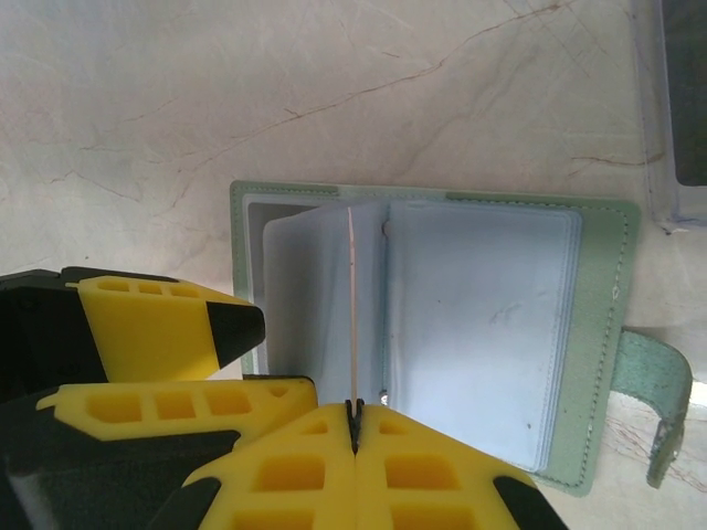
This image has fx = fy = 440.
Of the desk seen at (x=333, y=99) and the open card holder seen at (x=610, y=332), the one farther from the camera is the desk.
Pixel (x=245, y=488) sits 2.4 inches from the camera.
Relative to the camera, pixel (x=672, y=480) sits at a depth of 5.6 inches.
Pixel (x=60, y=159) lies at roughly 10.3 inches from the camera.
From the look of it, pixel (x=373, y=334) is 6.8 inches from the camera.
From the viewpoint of this photo, pixel (x=379, y=232) is 6.6 inches away.
Measured from the camera, pixel (x=433, y=202) is 6.2 inches away.
The depth of pixel (x=313, y=120) is 6.8 inches.
